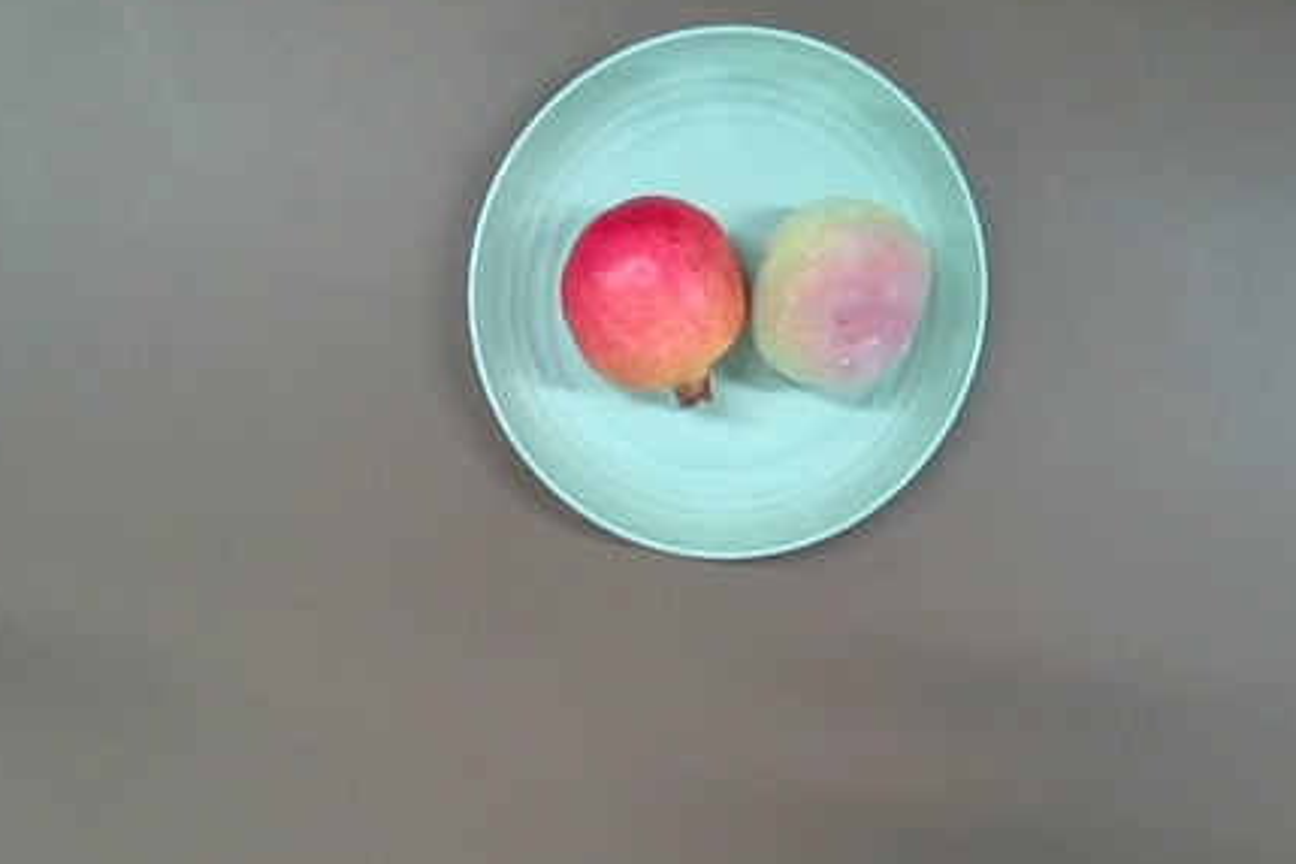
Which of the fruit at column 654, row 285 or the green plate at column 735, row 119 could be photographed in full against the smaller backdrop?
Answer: the fruit
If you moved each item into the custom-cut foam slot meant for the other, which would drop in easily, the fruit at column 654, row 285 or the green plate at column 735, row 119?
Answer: the fruit
